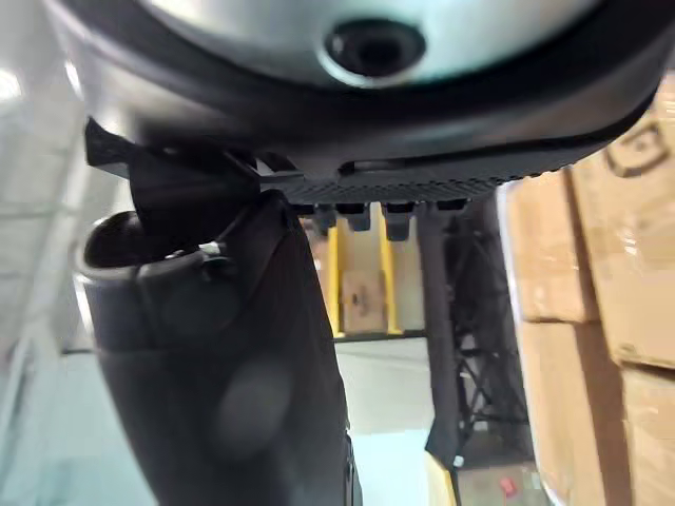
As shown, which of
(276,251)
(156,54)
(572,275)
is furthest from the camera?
(572,275)

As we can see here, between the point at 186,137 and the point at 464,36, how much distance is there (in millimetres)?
47

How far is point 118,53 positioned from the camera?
0.148 feet

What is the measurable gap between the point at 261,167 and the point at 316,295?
0.037 meters

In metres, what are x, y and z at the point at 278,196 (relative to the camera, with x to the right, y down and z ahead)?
(-0.015, -0.014, 0.071)

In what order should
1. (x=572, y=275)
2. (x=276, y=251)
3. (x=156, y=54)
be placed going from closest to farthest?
(x=156, y=54) < (x=276, y=251) < (x=572, y=275)

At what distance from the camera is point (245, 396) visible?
6.1 centimetres

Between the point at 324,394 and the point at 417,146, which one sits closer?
the point at 417,146

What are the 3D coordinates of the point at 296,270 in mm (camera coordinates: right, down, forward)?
(-11, 3, 75)

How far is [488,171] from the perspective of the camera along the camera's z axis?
0.069m

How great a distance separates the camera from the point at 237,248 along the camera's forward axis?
2.19 inches

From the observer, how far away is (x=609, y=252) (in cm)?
34.0

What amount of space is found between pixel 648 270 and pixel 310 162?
1.231 feet

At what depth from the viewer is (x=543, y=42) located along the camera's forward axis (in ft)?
0.150

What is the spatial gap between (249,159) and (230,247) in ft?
0.062

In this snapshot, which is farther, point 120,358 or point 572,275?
point 572,275

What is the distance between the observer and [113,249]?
58mm

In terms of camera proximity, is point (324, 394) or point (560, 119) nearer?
point (560, 119)

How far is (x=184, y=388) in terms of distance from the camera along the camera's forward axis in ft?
0.182

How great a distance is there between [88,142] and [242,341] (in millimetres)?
49

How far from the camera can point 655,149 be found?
0.286 m

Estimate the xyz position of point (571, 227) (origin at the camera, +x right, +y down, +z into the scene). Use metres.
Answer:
(0.273, -0.037, 0.383)
